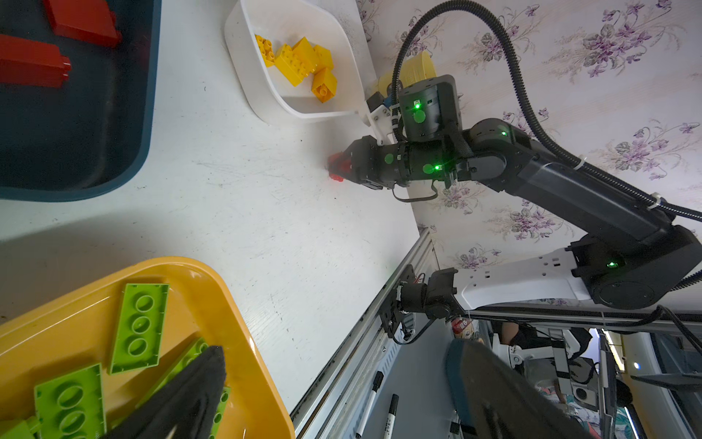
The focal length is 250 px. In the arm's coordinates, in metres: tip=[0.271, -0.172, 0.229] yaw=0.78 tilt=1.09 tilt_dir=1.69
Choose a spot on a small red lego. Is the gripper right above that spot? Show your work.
Small red lego: pixel (336, 176)
Spot straight below the gripper: (167, 326)
Gap right in the image ≈ 0.230 m
Gap up in the image ≈ 0.225 m
Image right, in the arm's axes = (cos(yaw), sin(yaw)) = (cos(0.78), sin(0.78)) = (0.711, 0.703)
Image up, in the arm's axes = (-sin(yaw), cos(yaw)) = (-0.703, 0.711)
Move = gap right * image right + gap up * image up = 0.230 * (0.711, 0.703) + 0.225 * (-0.703, 0.711) = (0.005, 0.322) m
Target = tip + move = (0.271, -0.172) + (0.005, 0.322) = (0.276, 0.150) m
Distance to move = sqrt(0.005^2 + 0.322^2) = 0.322 m
Lined up (within 0.02 m)? 0.322 >= 0.02, so no
